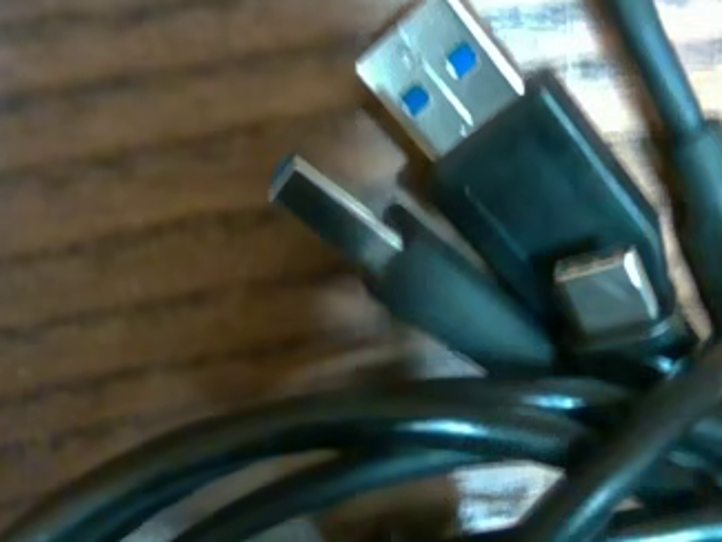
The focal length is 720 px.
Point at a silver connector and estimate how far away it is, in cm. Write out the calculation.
Pixel: (438, 72)
Opposite edges: (398, 23), (483, 123)
Span in pixels = √((483 − 398)² + (123 − 23)²) = 131 px
Actual span ≈ 1.3 cm
Distance = focal length × actual span / span in pixels = 720 × 1.3 / 131 = 7.1 cm
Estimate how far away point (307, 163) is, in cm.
7.6
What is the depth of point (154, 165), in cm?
7.3
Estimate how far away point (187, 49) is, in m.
0.070
